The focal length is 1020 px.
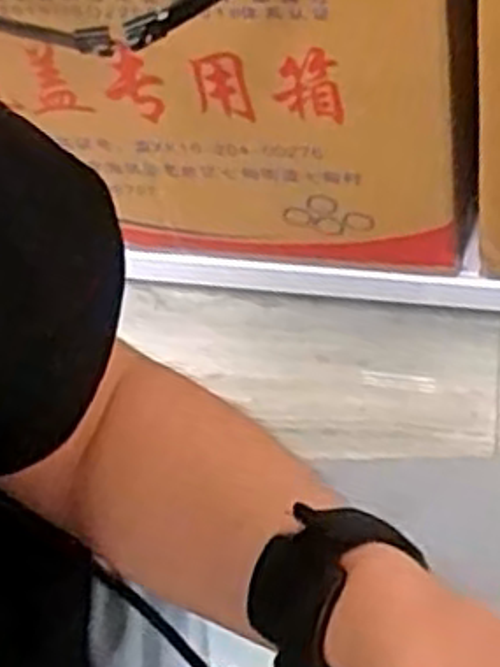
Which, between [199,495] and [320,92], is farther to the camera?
[320,92]

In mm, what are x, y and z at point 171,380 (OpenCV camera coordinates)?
(-33, 19, 426)

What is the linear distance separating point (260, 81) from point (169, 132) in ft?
0.415

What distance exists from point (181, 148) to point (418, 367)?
0.404 meters

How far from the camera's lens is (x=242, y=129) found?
3.056ft

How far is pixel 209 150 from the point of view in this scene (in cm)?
96.9

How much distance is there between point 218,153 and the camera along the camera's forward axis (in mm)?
971

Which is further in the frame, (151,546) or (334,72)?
(334,72)

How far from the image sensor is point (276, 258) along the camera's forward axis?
1126 millimetres

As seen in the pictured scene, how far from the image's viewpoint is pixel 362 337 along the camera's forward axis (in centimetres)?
122.1

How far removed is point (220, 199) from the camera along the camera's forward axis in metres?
1.039

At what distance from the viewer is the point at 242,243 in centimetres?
110.8

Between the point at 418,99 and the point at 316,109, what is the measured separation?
0.090 meters

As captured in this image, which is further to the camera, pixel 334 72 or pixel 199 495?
pixel 334 72

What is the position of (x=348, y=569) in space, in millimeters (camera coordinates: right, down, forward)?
(30, 72, 321)

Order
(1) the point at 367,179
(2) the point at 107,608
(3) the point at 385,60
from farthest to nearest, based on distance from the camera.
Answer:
(1) the point at 367,179, (3) the point at 385,60, (2) the point at 107,608

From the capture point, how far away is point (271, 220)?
3.476 ft

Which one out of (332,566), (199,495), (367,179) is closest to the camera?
(332,566)

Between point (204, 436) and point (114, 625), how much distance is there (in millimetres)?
119

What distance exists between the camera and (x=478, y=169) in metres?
0.962

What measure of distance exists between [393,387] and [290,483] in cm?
82.3

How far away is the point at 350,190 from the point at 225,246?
0.630ft

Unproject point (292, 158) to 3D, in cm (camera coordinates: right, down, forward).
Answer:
(4.0, -16.6, 95.5)
